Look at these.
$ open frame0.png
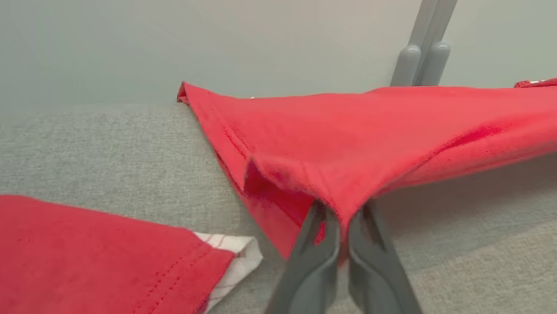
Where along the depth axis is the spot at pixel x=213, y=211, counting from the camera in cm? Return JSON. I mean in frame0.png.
{"value_cm": 18.0}

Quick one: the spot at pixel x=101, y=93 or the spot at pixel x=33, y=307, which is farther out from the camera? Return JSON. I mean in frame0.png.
{"value": "spot at pixel x=101, y=93"}

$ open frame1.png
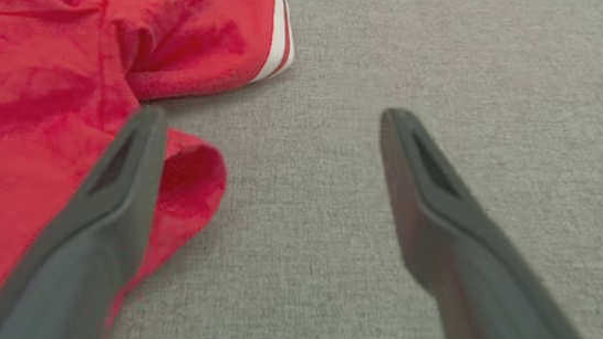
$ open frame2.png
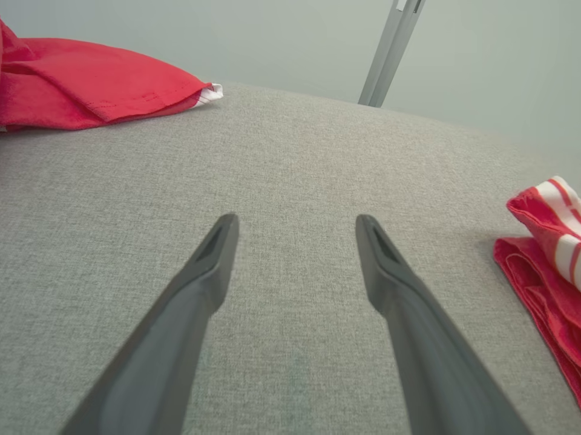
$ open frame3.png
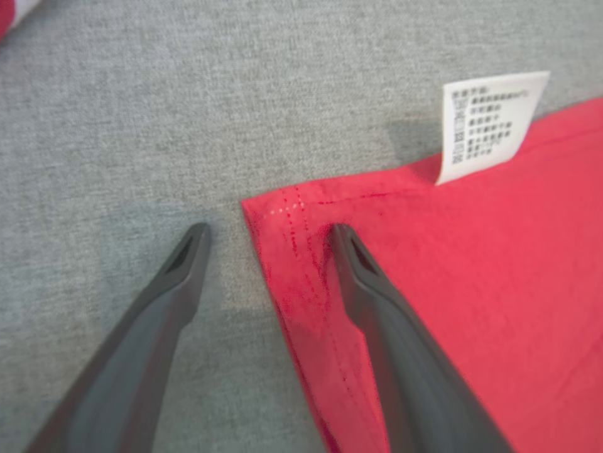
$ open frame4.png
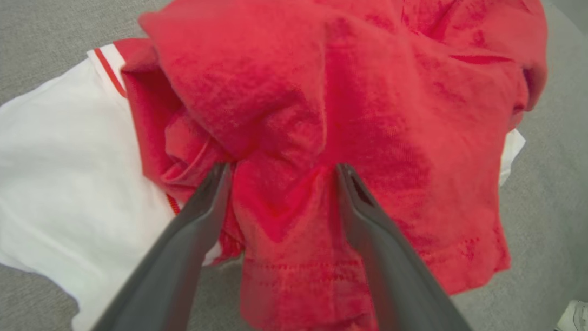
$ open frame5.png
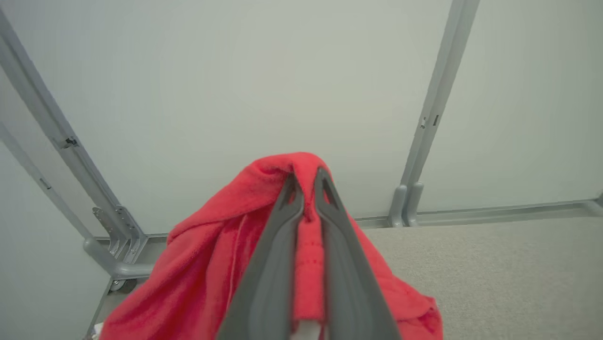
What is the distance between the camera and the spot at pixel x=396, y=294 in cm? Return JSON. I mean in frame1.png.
{"value_cm": 19.6}

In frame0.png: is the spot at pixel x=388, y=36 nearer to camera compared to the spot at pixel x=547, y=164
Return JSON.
{"value": false}

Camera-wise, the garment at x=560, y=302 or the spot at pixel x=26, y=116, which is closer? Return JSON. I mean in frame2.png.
{"value": "garment at x=560, y=302"}

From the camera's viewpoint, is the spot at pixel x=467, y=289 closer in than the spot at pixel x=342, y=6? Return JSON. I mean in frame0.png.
{"value": true}

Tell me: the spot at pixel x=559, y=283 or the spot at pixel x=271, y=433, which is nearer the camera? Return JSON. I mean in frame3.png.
{"value": "spot at pixel x=271, y=433"}

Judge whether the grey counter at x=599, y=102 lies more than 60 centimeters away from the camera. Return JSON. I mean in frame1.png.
{"value": false}

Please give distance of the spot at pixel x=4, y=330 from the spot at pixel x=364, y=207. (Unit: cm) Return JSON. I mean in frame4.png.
{"value_cm": 15.5}

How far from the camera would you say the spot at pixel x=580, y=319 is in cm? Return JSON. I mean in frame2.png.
{"value_cm": 17.1}

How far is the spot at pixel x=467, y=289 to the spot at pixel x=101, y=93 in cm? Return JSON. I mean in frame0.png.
{"value_cm": 49.2}

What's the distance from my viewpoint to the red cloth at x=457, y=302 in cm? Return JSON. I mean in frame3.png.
{"value_cm": 10.9}

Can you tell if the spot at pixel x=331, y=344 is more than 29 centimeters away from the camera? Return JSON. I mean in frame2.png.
{"value": false}

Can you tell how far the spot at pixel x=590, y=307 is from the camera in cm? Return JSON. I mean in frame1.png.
{"value_cm": 19.8}

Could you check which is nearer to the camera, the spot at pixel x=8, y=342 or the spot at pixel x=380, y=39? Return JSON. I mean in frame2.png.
{"value": "spot at pixel x=8, y=342"}

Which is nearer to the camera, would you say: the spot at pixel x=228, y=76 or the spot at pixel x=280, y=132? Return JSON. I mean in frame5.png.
{"value": "spot at pixel x=228, y=76"}

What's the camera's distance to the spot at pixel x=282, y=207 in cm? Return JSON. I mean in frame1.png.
{"value_cm": 21.6}

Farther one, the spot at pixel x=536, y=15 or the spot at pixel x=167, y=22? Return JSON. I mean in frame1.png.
{"value": "spot at pixel x=536, y=15"}

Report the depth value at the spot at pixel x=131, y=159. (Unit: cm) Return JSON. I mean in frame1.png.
{"value_cm": 9.1}

